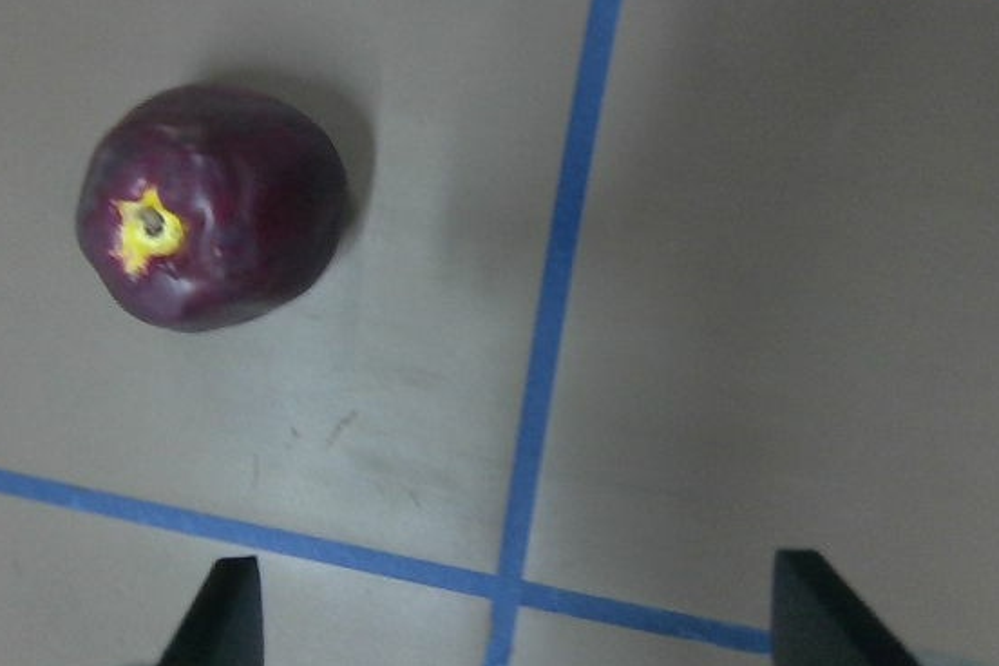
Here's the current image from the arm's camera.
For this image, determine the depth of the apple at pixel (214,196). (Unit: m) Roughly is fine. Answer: 0.22
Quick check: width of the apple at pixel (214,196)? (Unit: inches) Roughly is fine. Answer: 3
